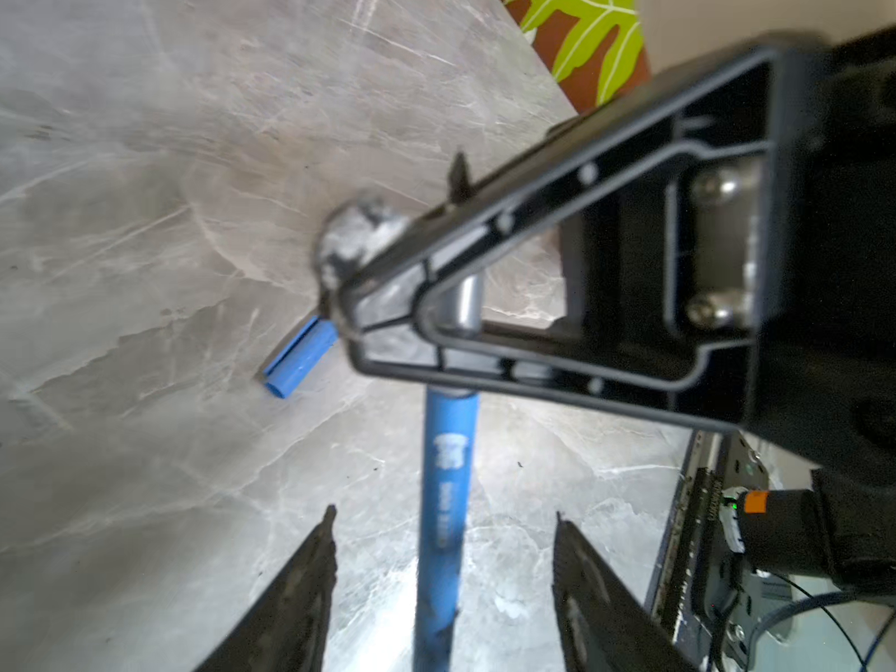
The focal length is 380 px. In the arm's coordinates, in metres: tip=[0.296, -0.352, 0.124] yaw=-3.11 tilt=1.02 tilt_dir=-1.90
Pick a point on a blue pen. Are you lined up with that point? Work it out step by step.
Blue pen: pixel (444, 494)
Where the gripper would land if lowered straight down: (441, 550)
Error right in the image ~ -0.010 m
Error up in the image ~ 0.010 m
Image right, in the arm's axes = (cos(yaw), sin(yaw)) = (cos(-3.11), sin(-3.11)) = (-1.000, -0.032)
Image up, in the arm's axes = (-sin(yaw), cos(yaw)) = (0.032, -1.000)
Move = error right * image right + error up * image up = -0.010 * (-1.000, -0.032) + 0.010 * (0.032, -1.000) = (0.010, -0.010) m
Target = tip + move = (0.296, -0.352) + (0.010, -0.010) = (0.306, -0.362) m
Distance to move = sqrt(0.010**2 + (-0.010)**2) = 0.014 m
Lined up (within 0.02 m)? 0.014 < 0.02, so yes
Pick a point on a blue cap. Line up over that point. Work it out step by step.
Blue cap: pixel (298, 360)
Where the gripper would land if lowered straight down: (441, 550)
Error right in the image ~ -0.026 m
Error up in the image ~ 0.078 m
Image right, in the arm's axes = (cos(yaw), sin(yaw)) = (cos(-3.11), sin(-3.11)) = (-1.000, -0.032)
Image up, in the arm's axes = (-sin(yaw), cos(yaw)) = (0.032, -1.000)
Move = error right * image right + error up * image up = -0.026 * (-1.000, -0.032) + 0.078 * (0.032, -1.000) = (0.028, -0.077) m
Target = tip + move = (0.296, -0.352) + (0.028, -0.077) = (0.324, -0.429) m
Distance to move = sqrt(0.028**2 + (-0.077)**2) = 0.082 m
Lined up already (within 0.02 m)? 0.082 >= 0.02, so no
